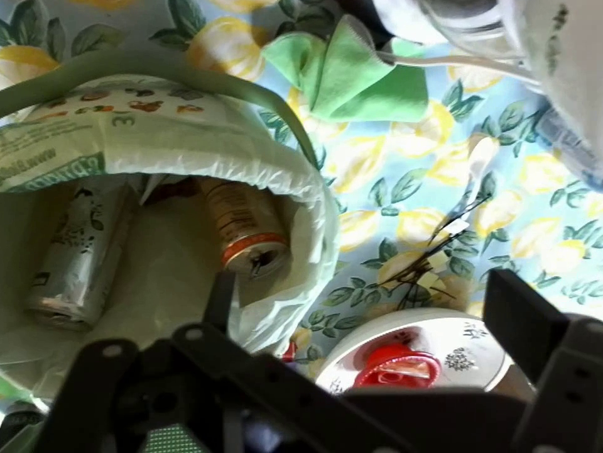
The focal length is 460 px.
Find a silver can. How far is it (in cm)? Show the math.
Pixel: (83, 251)
Edge pixels: (53, 236), (118, 260)
Size in the image = sqrt((118 - 53)^2 + (260 - 236)^2) = 69 px
True size: about 5.4 cm
Distance from the camera = focal length * true size / size in the image = 460 * 5.4 / 69 = 36.0 cm
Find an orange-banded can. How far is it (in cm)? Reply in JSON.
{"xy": [247, 220], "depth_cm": 34.5}
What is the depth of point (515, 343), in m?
0.14
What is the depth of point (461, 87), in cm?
49.6
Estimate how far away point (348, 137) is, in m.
0.52
